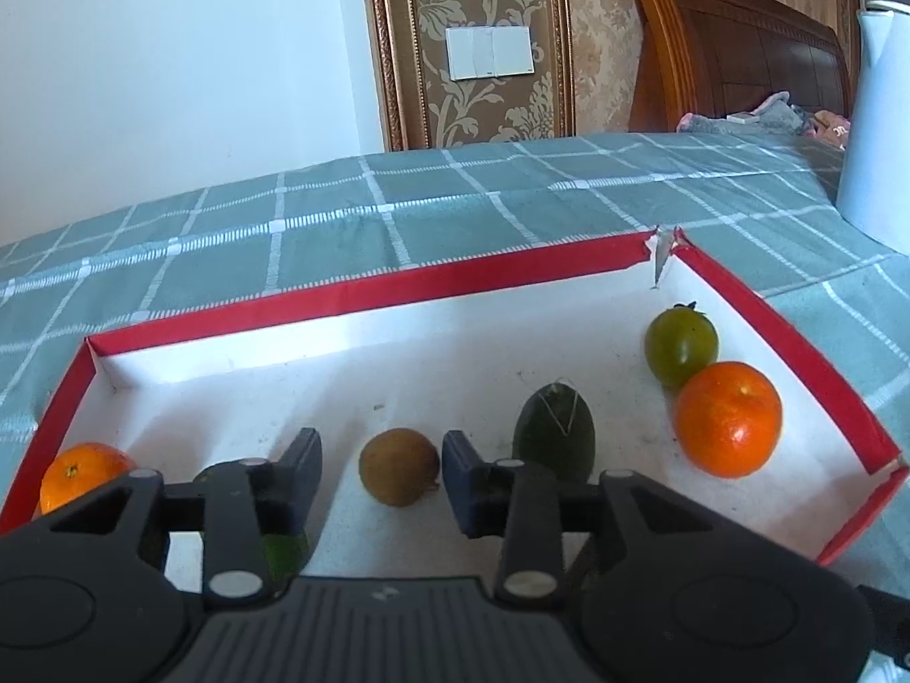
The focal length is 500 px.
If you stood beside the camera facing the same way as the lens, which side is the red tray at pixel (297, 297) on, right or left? left
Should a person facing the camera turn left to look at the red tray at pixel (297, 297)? no
